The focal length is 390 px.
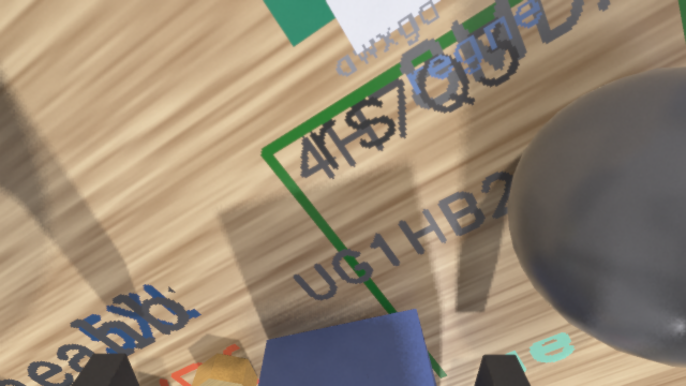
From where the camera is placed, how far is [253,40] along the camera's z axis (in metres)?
0.088

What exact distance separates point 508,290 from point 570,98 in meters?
0.063

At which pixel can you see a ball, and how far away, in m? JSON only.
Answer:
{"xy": [611, 214], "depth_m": 0.061}

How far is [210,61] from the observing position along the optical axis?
90 millimetres

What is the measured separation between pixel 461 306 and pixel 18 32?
0.140 meters

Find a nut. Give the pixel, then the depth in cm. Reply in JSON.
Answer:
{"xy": [225, 372], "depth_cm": 13.4}

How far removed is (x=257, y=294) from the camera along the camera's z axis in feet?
0.413

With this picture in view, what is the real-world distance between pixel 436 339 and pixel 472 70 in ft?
0.305

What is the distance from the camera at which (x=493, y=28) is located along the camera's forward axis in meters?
0.087

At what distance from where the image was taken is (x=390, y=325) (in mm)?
126

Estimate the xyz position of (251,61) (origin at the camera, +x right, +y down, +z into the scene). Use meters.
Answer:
(-0.021, -0.030, 0.090)

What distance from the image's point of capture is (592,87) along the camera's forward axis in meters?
0.094

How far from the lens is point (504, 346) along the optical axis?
0.460 feet

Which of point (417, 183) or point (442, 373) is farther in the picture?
point (442, 373)

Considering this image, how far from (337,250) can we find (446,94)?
0.178 feet

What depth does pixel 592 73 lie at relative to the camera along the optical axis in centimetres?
9.2

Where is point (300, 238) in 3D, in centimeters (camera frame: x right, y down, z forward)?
(-1.2, 1.3, 11.5)

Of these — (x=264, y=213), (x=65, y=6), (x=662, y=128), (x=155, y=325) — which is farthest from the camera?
(x=155, y=325)

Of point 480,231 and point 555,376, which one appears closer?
point 480,231
